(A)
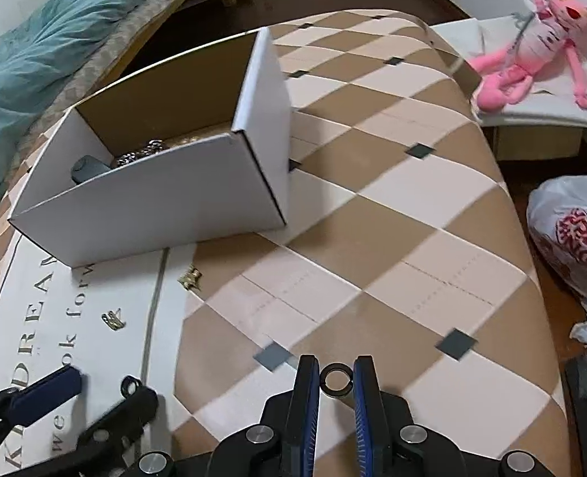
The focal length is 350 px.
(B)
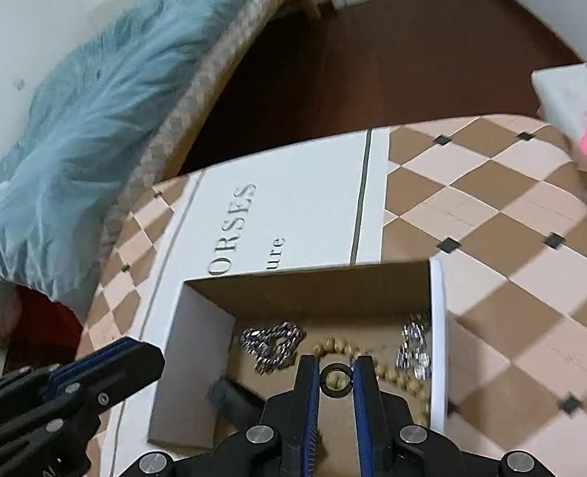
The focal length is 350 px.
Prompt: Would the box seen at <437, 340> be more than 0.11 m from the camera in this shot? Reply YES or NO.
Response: YES

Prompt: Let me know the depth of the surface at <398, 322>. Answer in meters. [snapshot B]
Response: Approximately 0.228 m

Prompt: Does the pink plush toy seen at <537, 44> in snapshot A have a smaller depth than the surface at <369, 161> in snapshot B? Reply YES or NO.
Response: NO

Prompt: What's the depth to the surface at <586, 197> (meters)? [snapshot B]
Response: Approximately 0.214 m

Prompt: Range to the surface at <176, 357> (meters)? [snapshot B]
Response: Approximately 0.226 m

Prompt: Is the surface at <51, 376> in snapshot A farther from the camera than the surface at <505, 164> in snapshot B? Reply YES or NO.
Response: NO

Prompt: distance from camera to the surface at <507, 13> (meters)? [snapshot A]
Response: Approximately 0.759 m

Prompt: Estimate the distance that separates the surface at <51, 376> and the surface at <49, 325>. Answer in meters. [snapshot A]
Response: Approximately 0.075 m

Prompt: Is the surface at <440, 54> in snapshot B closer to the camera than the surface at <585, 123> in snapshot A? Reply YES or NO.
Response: NO

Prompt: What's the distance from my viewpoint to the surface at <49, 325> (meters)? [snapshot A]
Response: Approximately 0.211 m

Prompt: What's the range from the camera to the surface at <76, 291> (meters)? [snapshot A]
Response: Approximately 0.219 m

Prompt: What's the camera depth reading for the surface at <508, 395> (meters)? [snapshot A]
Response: Approximately 0.116 m

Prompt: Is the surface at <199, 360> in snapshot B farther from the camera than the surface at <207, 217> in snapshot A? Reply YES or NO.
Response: YES

